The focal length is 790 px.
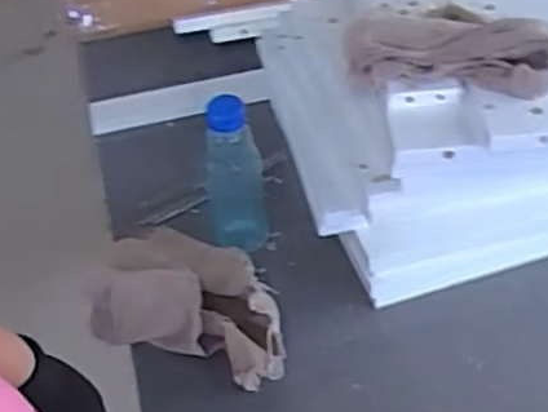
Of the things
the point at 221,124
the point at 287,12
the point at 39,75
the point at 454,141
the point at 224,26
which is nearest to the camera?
the point at 454,141

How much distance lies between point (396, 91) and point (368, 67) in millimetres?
37

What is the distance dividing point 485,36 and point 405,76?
8.1 centimetres

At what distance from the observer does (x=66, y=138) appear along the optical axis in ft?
7.597

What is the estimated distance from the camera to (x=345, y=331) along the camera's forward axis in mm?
830

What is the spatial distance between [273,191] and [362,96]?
22.0 cm

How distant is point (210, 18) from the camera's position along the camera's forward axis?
113.2cm

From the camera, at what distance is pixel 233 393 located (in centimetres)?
77.4

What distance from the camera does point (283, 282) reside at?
0.876 metres

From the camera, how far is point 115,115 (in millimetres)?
1058

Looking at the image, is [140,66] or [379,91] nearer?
[379,91]

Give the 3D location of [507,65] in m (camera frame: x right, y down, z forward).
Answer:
(0.214, -0.130, 0.724)

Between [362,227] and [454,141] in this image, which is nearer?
[454,141]

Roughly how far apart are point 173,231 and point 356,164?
0.783 ft

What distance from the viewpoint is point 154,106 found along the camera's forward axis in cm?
106.3

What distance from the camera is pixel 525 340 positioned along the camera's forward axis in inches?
31.69

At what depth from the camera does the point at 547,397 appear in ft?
2.494

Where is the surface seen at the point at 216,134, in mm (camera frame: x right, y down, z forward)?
(-57, -70, 787)

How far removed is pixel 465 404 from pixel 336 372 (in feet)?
0.423

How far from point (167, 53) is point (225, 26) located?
0.101 m

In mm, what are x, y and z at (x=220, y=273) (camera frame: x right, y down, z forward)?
(-57, 71, 841)

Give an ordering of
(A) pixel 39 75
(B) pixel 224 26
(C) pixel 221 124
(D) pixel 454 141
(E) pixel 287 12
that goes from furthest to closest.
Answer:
1. (A) pixel 39 75
2. (B) pixel 224 26
3. (E) pixel 287 12
4. (C) pixel 221 124
5. (D) pixel 454 141

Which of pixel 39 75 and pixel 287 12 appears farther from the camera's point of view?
pixel 39 75
